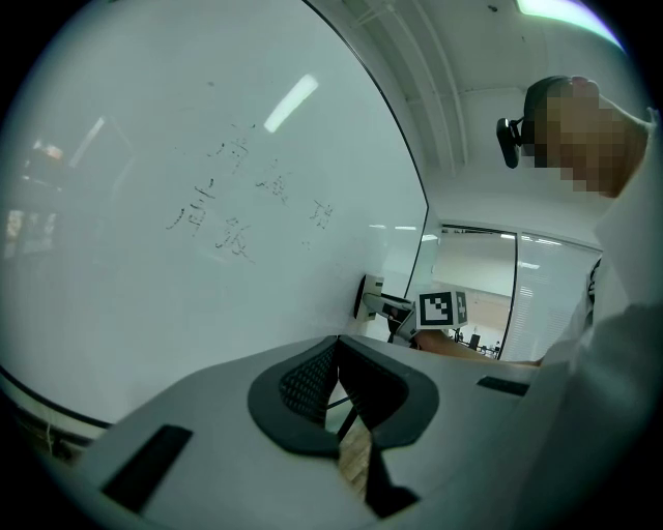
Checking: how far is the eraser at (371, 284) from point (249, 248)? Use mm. ~259 millimetres
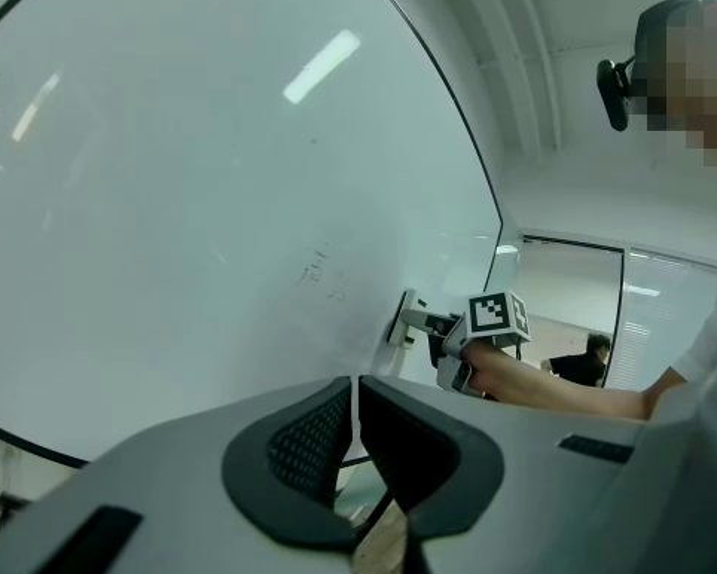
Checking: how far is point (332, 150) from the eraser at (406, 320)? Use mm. ~289 millimetres
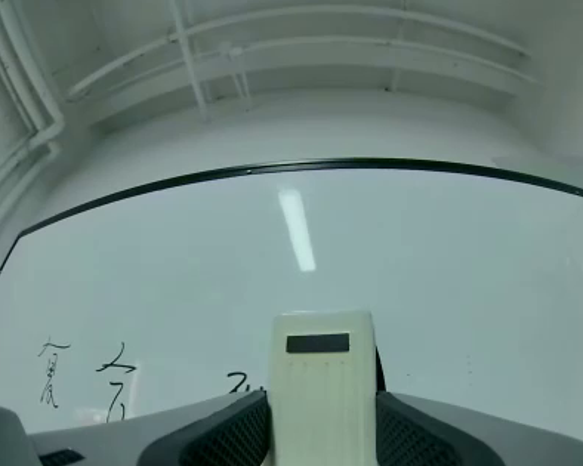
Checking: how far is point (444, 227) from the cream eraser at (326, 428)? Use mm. ~179 millimetres
